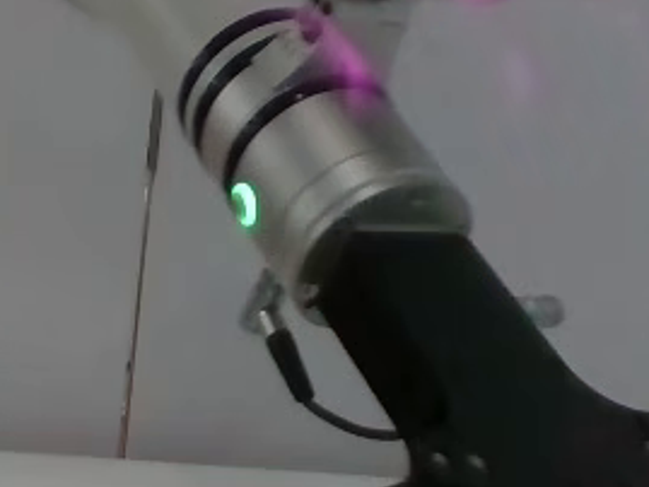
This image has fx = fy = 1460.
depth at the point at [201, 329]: 77cm.
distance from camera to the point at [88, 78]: 72cm.
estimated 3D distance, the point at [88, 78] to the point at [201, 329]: 15cm.
